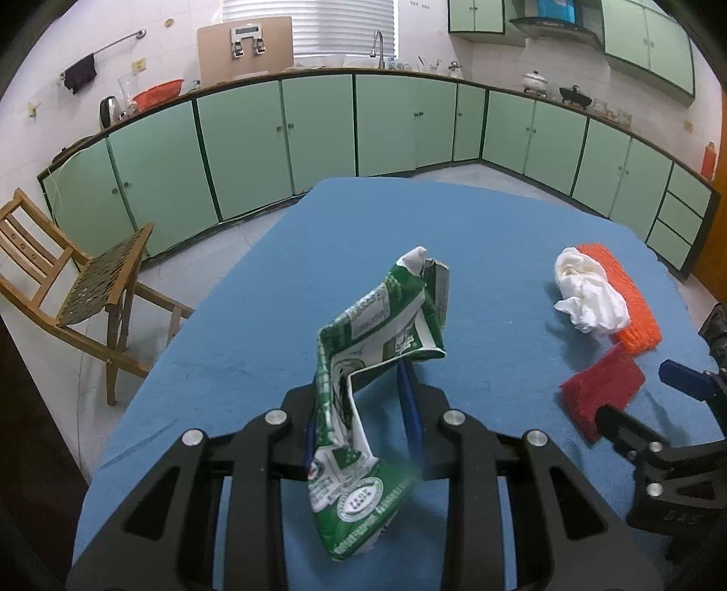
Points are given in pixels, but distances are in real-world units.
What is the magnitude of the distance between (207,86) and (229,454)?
65.72 inches

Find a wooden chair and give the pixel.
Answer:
[68, 282]

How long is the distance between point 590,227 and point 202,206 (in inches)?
59.22

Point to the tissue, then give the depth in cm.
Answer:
[586, 294], 16.1 cm

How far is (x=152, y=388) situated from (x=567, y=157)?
2461 mm

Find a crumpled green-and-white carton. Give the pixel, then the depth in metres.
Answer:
[377, 363], 0.103 metres

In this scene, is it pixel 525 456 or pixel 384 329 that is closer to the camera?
pixel 525 456

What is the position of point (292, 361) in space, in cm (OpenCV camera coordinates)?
(-4.9, 4.1, 17.6)

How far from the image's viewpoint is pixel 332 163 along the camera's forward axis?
59.18 inches

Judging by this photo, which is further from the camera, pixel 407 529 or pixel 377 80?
pixel 377 80

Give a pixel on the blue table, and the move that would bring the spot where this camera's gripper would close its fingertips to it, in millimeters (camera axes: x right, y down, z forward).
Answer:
(273, 318), offset (-71, -19, 73)

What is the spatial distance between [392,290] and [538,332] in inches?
5.94

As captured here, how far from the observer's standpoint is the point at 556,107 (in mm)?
1372

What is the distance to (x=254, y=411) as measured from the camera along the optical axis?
14.8cm

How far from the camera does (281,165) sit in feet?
4.374

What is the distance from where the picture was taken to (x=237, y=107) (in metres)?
1.001

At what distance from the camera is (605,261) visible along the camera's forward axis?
21.2 cm

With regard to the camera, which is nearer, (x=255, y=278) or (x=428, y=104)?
(x=255, y=278)

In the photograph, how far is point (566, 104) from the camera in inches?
53.18

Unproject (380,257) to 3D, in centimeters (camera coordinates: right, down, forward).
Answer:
(1.3, -3.8, 25.5)

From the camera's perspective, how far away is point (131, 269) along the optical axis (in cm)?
48.1
